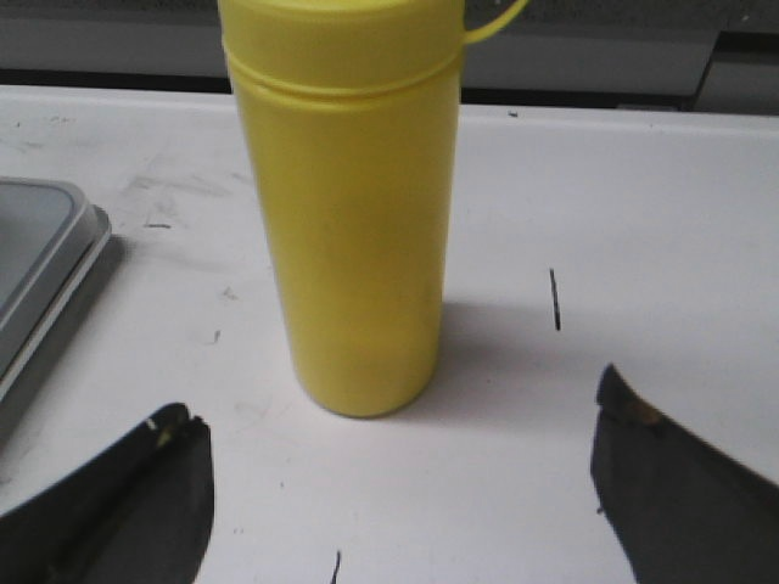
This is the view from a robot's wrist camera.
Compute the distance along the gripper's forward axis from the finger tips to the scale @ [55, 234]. 15.6 cm
